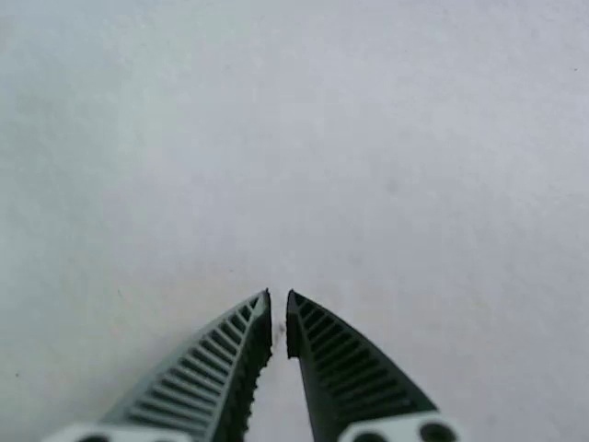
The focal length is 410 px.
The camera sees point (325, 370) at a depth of 9.6 cm.
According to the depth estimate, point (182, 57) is 21.6 cm from the camera.
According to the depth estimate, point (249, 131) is 20.3 cm from the camera.
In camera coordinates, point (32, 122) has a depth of 19.3 cm.
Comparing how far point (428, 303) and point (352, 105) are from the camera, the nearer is point (428, 303).
